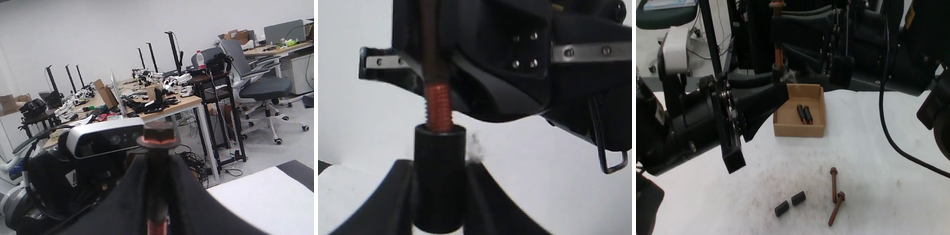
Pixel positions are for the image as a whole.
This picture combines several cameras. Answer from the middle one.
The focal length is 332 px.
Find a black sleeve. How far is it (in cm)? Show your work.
Pixel: (441, 177)
Opposite edges: (440, 133), (440, 234)
Size in pixels = 234 - 133 = 101 px
Physical size ≈ 3.1 cm
Depth = focal length × physical size / size in pixels = 332 × 3.1 / 101 = 10.2 cm
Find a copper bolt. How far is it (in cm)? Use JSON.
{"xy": [431, 46], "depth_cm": 10.2}
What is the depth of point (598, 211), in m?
0.645
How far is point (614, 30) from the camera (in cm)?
13.4
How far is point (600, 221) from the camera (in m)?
0.649
